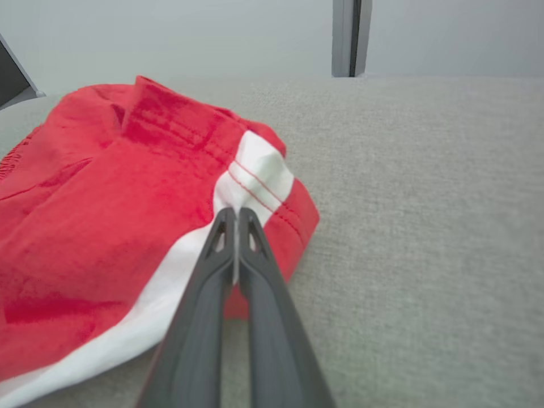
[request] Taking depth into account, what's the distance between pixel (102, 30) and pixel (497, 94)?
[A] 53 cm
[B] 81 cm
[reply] [B]
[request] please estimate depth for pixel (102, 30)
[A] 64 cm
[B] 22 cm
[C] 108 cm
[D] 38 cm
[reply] [A]
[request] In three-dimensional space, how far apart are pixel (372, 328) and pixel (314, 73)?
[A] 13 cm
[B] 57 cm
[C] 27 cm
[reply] [B]
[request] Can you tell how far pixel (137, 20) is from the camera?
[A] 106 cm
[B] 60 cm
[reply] [B]
